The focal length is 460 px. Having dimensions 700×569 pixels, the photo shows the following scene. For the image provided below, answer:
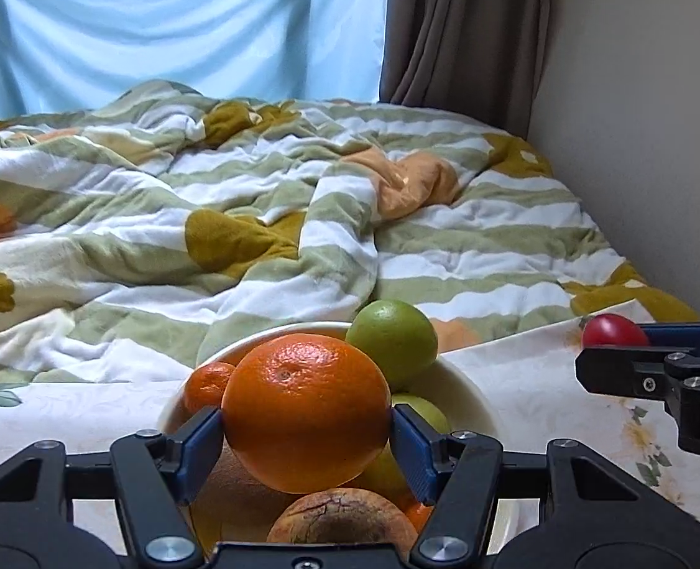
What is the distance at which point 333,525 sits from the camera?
16.9 centimetres

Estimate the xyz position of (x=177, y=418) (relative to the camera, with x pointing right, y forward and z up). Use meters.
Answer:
(-0.092, 0.230, -0.072)

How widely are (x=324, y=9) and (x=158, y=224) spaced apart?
94.7cm

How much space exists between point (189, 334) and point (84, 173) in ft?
1.359

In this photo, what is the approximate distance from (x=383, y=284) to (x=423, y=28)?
0.861 m

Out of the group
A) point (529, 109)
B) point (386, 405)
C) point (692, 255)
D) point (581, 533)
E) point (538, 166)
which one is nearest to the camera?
point (581, 533)

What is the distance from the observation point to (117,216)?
0.662 meters

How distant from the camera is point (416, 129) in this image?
106.1cm

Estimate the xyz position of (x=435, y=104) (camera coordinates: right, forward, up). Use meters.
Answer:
(0.261, 1.294, 0.536)

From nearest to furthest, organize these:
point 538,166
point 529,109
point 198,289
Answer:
point 198,289 → point 538,166 → point 529,109

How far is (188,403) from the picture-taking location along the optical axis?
231mm

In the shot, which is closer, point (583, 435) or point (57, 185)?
point (583, 435)

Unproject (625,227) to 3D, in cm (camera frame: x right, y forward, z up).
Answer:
(63.5, 92.7, 13.8)

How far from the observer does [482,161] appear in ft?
3.099

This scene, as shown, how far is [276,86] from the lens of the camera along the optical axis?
1.318m

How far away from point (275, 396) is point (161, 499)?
58mm

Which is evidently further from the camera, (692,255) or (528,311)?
(692,255)

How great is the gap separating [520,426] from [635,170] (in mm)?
860

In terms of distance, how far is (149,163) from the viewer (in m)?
0.825

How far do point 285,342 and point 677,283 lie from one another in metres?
0.947

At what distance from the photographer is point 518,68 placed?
1170 mm

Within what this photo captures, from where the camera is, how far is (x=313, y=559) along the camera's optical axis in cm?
6.0
